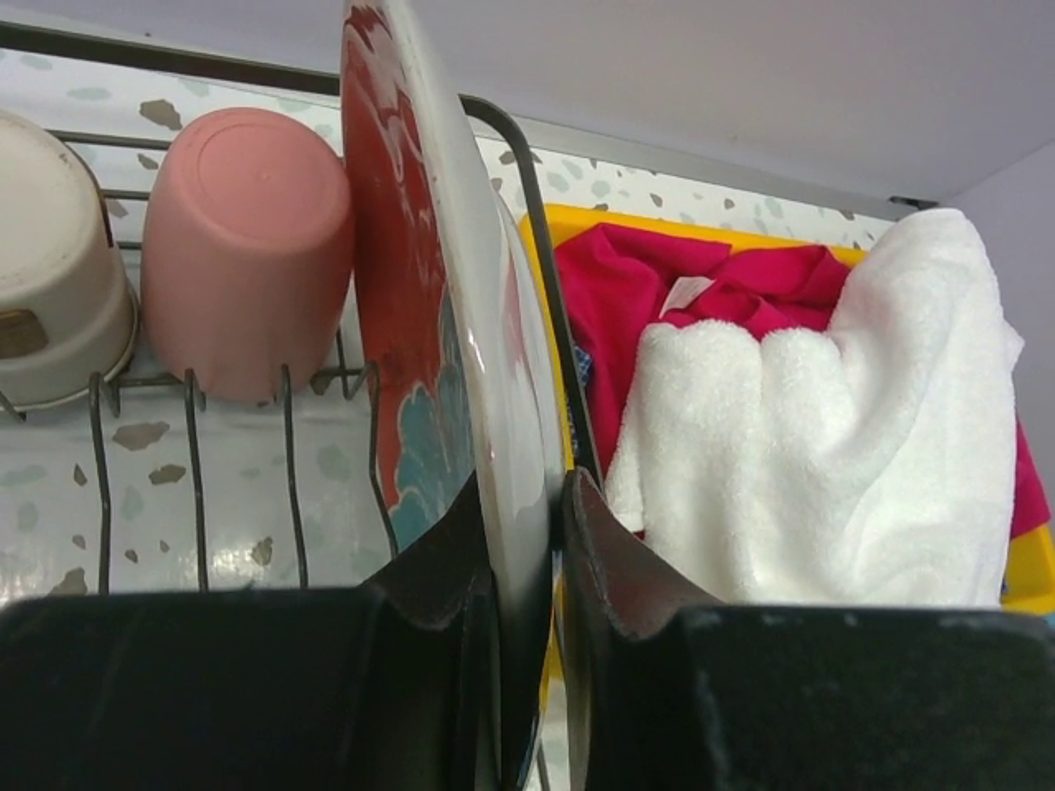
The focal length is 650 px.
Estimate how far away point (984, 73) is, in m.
0.45
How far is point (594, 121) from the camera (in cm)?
45.1
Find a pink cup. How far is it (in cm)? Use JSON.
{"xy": [248, 234], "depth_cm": 19.0}
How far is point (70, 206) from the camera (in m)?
0.19
